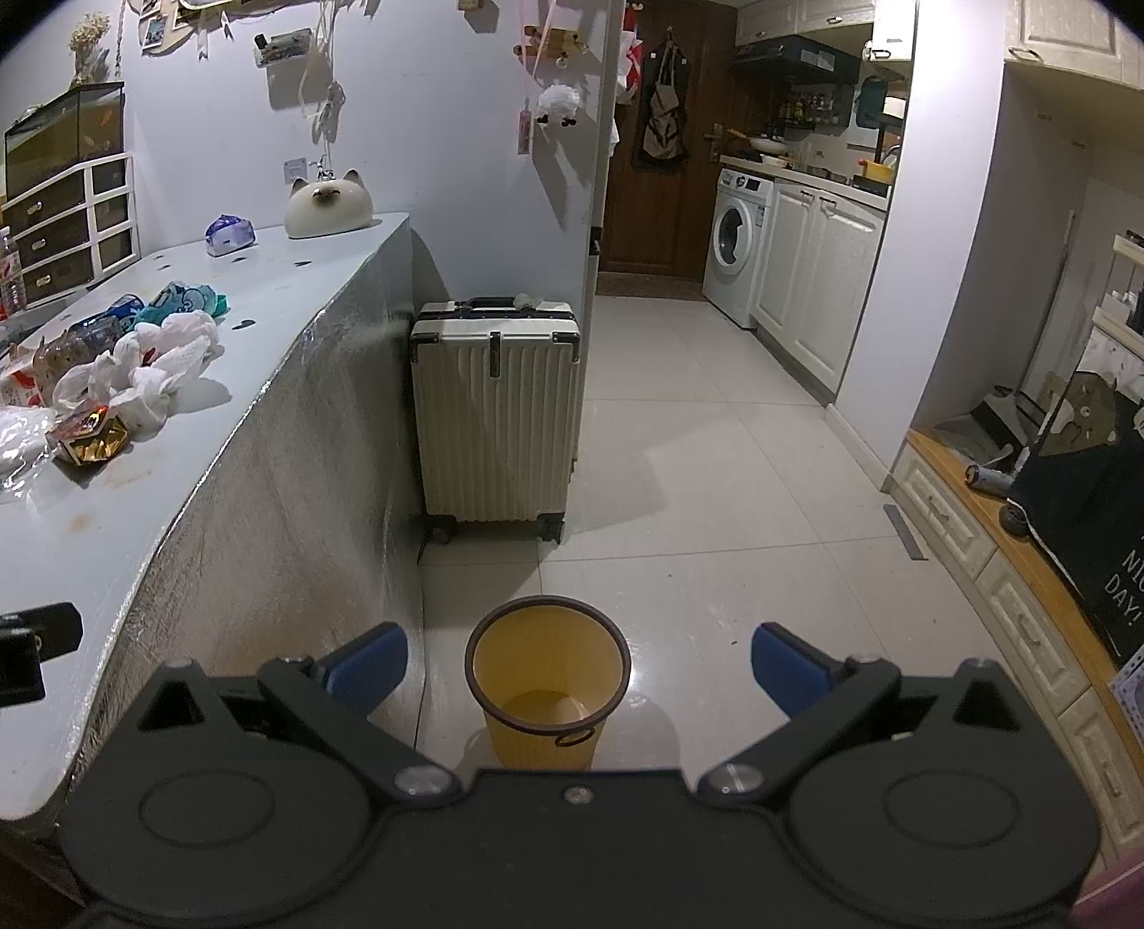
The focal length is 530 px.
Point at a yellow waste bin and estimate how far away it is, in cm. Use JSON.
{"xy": [548, 679], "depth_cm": 98.1}
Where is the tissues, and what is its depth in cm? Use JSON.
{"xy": [158, 365], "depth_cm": 33.5}
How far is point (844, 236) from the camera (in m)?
1.690
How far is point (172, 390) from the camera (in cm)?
34.1
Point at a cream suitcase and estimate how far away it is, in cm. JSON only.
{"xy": [497, 415], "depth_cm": 110.0}
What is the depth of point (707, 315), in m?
2.818
